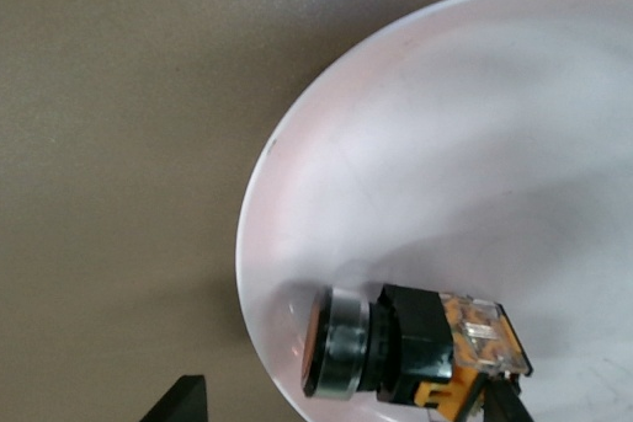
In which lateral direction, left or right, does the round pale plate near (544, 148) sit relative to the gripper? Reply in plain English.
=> In the photo, the round pale plate near (544, 148) is found to the right of the gripper.
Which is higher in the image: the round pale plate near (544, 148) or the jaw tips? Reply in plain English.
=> The round pale plate near (544, 148) is higher in the image.
